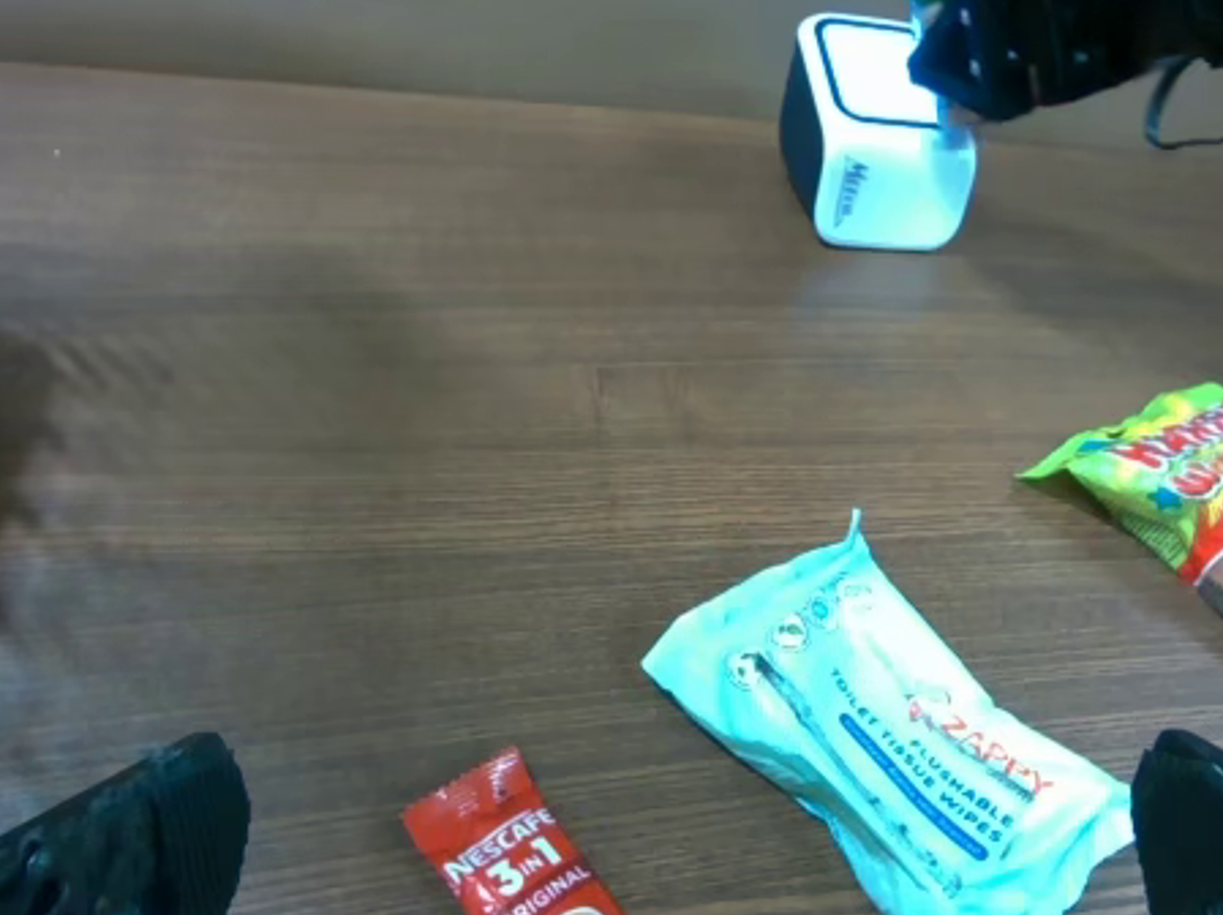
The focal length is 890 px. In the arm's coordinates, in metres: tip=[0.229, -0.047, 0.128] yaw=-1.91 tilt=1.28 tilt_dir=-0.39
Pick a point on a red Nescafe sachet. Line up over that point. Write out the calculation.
Red Nescafe sachet: pixel (510, 870)
Spot straight below the gripper: below the image
Offset right in the image: about -0.024 m
Offset up in the image: about 0.044 m
Image right, in the arm's axes = (cos(yaw), sin(yaw)) = (cos(-1.91), sin(-1.91)) = (-0.333, -0.943)
Image up, in the arm's axes = (-sin(yaw), cos(yaw)) = (0.943, -0.333)
Move = offset right * image right + offset up * image up = -0.024 * (-0.333, -0.943) + 0.044 * (0.943, -0.333) = (0.049, 0.008) m
Goal = tip + move = (0.229, -0.047) + (0.049, 0.008) = (0.278, -0.039) m
Length of the move = sqrt(0.049^2 + 0.008^2) = 0.050 m
Lined up before the move (within 0.02 m)? 0.050 >= 0.02, so no
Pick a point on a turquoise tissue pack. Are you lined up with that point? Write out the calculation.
Turquoise tissue pack: pixel (902, 739)
Spot straight below the gripper: below the image
Offset right in the image: about 0.077 m
Offset up in the image: about 0.079 m
Image right, in the arm's axes = (cos(yaw), sin(yaw)) = (cos(-1.91), sin(-1.91)) = (-0.333, -0.943)
Image up, in the arm's axes = (-sin(yaw), cos(yaw)) = (0.943, -0.333)
Move = offset right * image right + offset up * image up = 0.077 * (-0.333, -0.943) + 0.079 * (0.943, -0.333) = (0.049, -0.099) m
Goal = tip + move = (0.229, -0.047) + (0.049, -0.099) = (0.278, -0.146) m
Length of the move = sqrt(0.049^2 + (-0.099)^2) = 0.110 m
Lined up (within 0.02 m)? 0.110 >= 0.02, so no
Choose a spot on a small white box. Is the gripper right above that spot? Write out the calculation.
Small white box: pixel (875, 167)
Spot straight below the gripper: below the image
Offset right in the image: about 0.110 m
Offset up in the image: about 0.400 m
Image right, in the arm's axes = (cos(yaw), sin(yaw)) = (cos(-1.91), sin(-1.91)) = (-0.333, -0.943)
Image up, in the arm's axes = (-sin(yaw), cos(yaw)) = (0.943, -0.333)
Move = offset right * image right + offset up * image up = 0.110 * (-0.333, -0.943) + 0.400 * (0.943, -0.333) = (0.341, -0.237) m
Goal = tip + move = (0.229, -0.047) + (0.341, -0.237) = (0.570, -0.284) m
Length of the move = sqrt(0.341^2 + (-0.237)^2) = 0.415 m
Lined up (within 0.02 m)? 0.415 >= 0.02, so no
